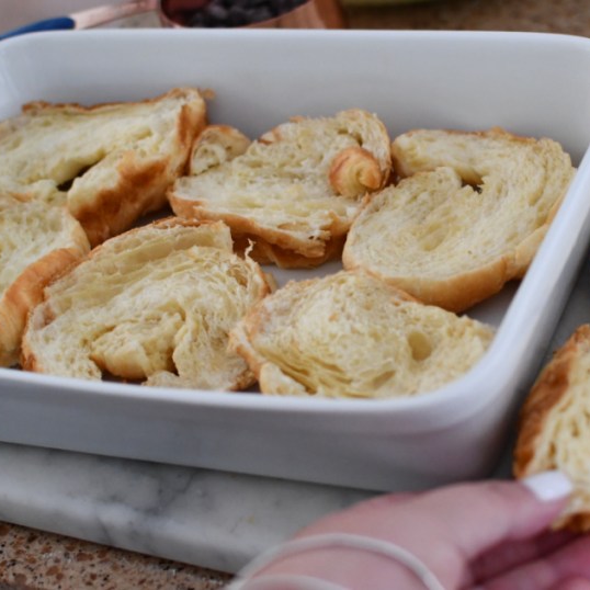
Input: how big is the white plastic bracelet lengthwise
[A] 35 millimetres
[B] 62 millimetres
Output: [B] 62 millimetres
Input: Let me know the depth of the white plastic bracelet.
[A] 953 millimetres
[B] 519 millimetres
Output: [B] 519 millimetres
